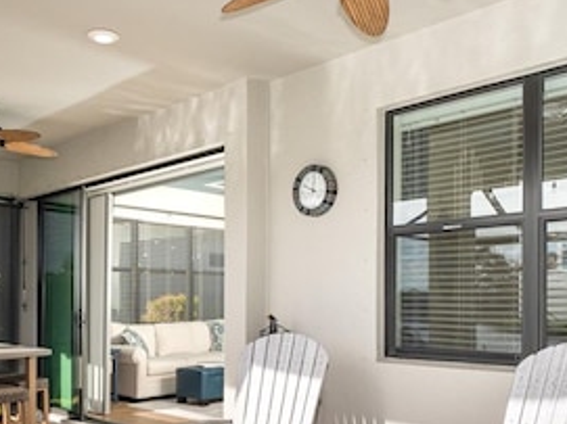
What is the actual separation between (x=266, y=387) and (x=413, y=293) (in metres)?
1.03

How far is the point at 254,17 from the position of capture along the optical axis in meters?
3.67

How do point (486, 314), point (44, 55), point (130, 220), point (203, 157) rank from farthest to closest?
point (130, 220)
point (203, 157)
point (44, 55)
point (486, 314)

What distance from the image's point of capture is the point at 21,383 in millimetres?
4756

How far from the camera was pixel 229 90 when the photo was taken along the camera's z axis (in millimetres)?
4720

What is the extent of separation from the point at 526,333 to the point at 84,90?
3.46 m

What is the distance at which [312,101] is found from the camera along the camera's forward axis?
14.5 ft

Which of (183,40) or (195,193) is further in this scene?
(195,193)

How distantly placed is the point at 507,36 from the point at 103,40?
2252 mm

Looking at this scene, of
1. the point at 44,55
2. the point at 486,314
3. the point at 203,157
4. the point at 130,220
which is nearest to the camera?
the point at 486,314

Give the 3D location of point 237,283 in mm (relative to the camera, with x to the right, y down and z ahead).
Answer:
(-323, 502, 4432)

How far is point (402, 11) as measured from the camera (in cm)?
367

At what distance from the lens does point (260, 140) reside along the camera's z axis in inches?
181

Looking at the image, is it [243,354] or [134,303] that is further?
[134,303]

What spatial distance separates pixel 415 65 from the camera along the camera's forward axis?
3.94m

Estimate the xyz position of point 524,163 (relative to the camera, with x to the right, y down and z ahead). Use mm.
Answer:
(1241, -229, 3505)

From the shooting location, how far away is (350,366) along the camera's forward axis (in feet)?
13.1

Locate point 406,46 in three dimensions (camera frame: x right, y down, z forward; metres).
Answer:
(0.71, -0.93, 3.99)

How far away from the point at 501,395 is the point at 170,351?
5533 mm

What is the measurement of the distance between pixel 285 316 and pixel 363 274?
26.3 inches

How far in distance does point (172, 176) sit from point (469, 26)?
2695 mm

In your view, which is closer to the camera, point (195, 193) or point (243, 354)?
point (243, 354)

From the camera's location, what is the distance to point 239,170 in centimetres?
453
